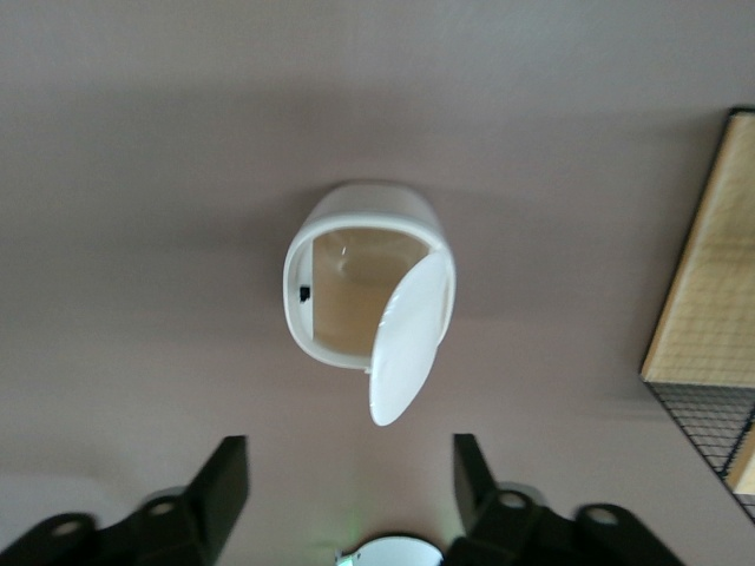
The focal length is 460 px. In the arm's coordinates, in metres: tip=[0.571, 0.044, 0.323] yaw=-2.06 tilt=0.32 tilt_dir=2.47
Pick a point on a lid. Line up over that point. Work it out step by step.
Lid: at (409, 337)
Spot straight below the gripper: (392, 193)
Offset right in the image ≈ 0.019 m
Offset up in the image ≈ -0.060 m
Image right, in the arm's axes = (cos(yaw), sin(yaw)) = (cos(-2.06), sin(-2.06)) = (-0.470, -0.883)
Image up, in the arm's axes = (-sin(yaw), cos(yaw)) = (0.883, -0.470)
Move = offset right × image right + offset up × image up = 0.019 × (-0.470, -0.883) + (-0.060) × (0.883, -0.470) = (-0.062, 0.011) m
New position = tip + move = (0.571, 0.044) + (-0.062, 0.011) = (0.509, 0.055) m
Distance to move = √((-0.062)² + 0.011²) = 0.063 m
Lined up already (within 0.02 m)? 0.063 ≥ 0.02, so no
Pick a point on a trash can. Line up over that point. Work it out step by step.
Trash can: at (360, 275)
Spot straight below the gripper: (392, 193)
Offset right in the image ≈ -0.035 m
Offset up in the image ≈ -0.089 m
Image right, in the arm's axes = (cos(yaw), sin(yaw)) = (cos(-2.06), sin(-2.06)) = (-0.470, -0.883)
Image up, in the arm's axes = (-sin(yaw), cos(yaw)) = (0.883, -0.470)
Move = offset right × image right + offset up × image up = -0.035 × (-0.470, -0.883) + (-0.089) × (0.883, -0.470) = (-0.062, 0.073) m
New position = tip + move = (0.571, 0.044) + (-0.062, 0.073) = (0.509, 0.117) m
Distance to move = √((-0.062)² + 0.073²) = 0.096 m
Lined up already (within 0.02 m)? 0.096 ≥ 0.02, so no
